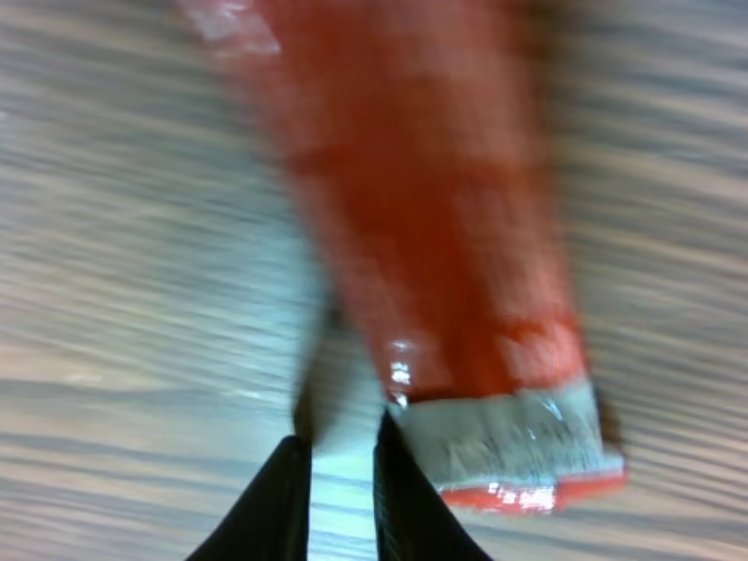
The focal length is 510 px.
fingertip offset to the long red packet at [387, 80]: Right: 0.2 in; up: 2.7 in; back: 0.2 in.
